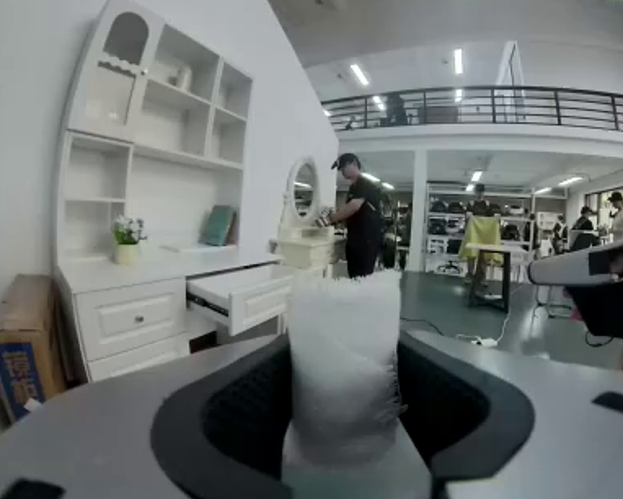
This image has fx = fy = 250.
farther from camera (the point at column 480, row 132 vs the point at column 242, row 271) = point at column 480, row 132
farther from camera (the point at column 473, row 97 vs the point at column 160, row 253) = point at column 473, row 97
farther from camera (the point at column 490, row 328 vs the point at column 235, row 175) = point at column 490, row 328
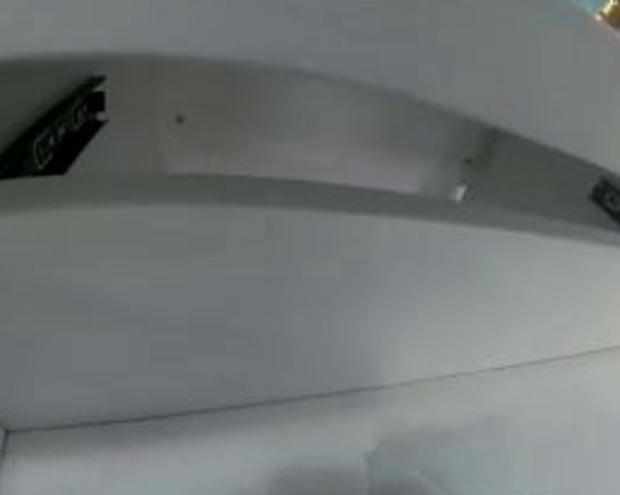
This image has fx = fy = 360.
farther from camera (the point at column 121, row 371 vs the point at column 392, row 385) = point at column 392, row 385
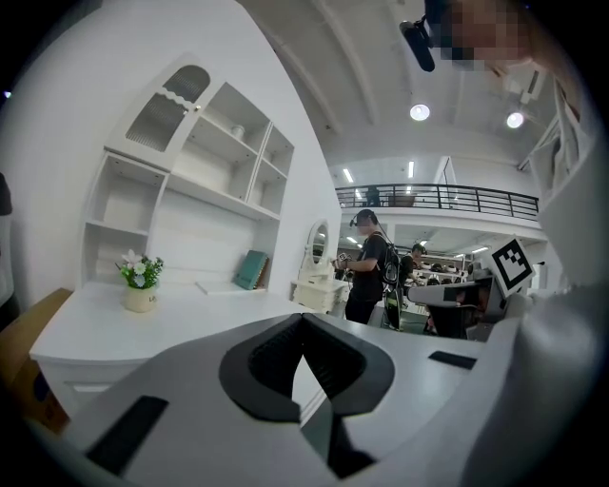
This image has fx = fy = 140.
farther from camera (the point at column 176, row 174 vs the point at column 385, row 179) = point at column 385, row 179
